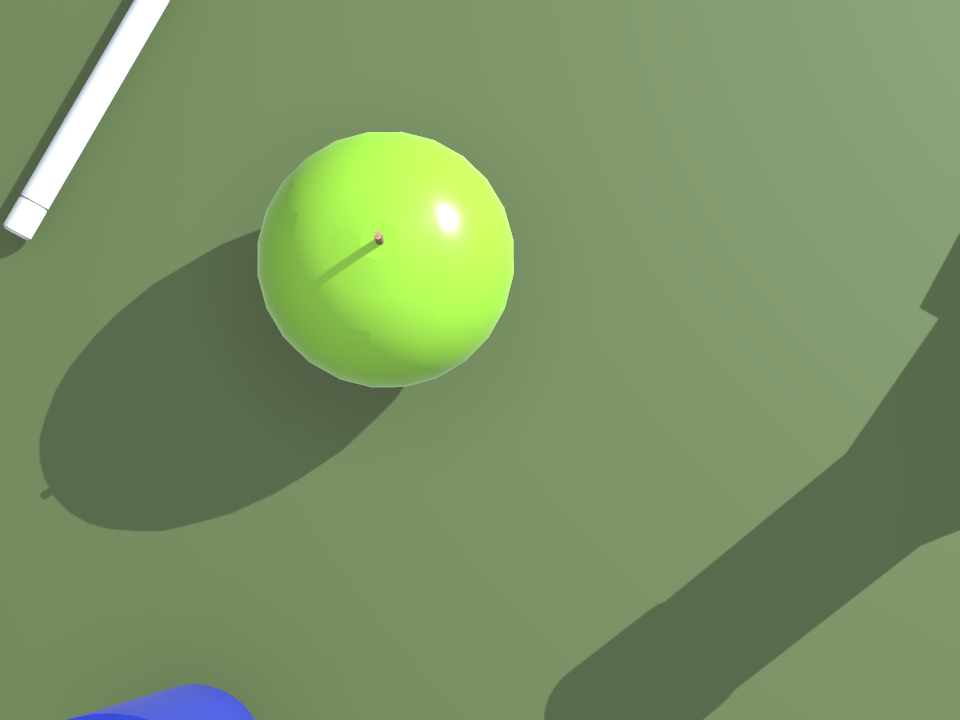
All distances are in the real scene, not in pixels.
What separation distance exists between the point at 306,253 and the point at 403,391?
83mm

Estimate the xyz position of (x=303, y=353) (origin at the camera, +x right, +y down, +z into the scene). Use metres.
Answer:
(-0.054, -0.002, 0.421)

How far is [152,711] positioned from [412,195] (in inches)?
6.31

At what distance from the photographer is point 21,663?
457 mm

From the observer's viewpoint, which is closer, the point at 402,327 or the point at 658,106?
the point at 402,327

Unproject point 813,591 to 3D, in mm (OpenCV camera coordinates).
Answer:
(113, 78, 463)

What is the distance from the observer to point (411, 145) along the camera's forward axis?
0.411 m

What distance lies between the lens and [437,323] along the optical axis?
403mm

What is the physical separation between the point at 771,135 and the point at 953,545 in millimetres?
153

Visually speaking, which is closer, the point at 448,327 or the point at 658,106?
the point at 448,327

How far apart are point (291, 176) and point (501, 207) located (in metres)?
0.065

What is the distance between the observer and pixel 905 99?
1.565 feet

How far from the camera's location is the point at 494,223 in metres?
0.414

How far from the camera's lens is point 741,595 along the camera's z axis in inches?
18.22

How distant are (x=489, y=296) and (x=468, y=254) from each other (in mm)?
17

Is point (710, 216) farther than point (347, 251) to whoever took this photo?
Yes

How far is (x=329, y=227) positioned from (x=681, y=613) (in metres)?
0.179

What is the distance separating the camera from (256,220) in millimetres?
470

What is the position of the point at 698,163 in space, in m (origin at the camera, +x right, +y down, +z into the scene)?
(0.076, -0.068, 0.474)

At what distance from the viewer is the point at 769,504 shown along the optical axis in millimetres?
465

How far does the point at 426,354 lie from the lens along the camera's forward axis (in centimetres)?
40.9
